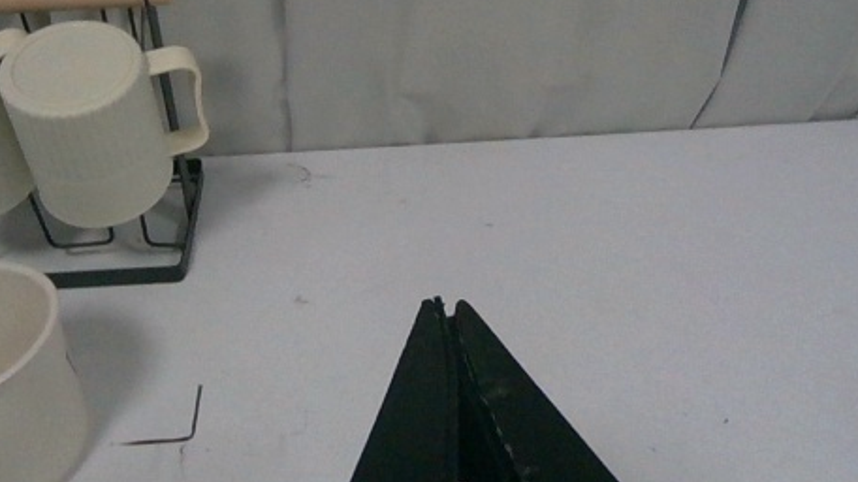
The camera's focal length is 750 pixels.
How wide does the hand have to open to take the cup located at [76, 85]? Give it in cm. Just the number.
Answer: 10.5
